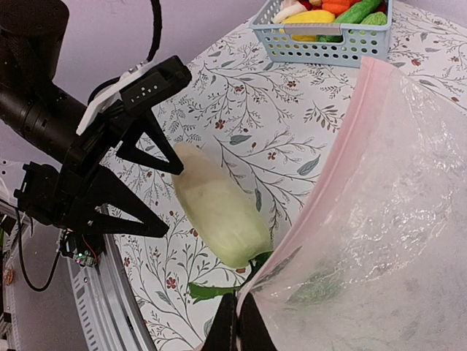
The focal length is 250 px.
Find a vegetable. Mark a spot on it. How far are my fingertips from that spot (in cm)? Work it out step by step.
Where the fingertips would meet: at (237, 302), depth: about 9.3 cm
Vegetable: at (228, 222), depth: about 22.8 cm
Forward = object depth - fingertip depth = 22.8 - 9.3 = 13.5 cm
Right of the fingertips: about -0.7 cm
Down from the fingertips: about -0.8 cm
Distance = sqrt(forward^2 + right^2 + down^2) = sqrt(13.5^2 + (-0.7)^2 + (-0.8)^2) = 13.5 cm
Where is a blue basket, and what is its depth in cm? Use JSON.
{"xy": [363, 40], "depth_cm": 26.8}
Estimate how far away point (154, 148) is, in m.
0.421
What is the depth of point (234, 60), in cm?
44.8
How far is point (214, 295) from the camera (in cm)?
25.7
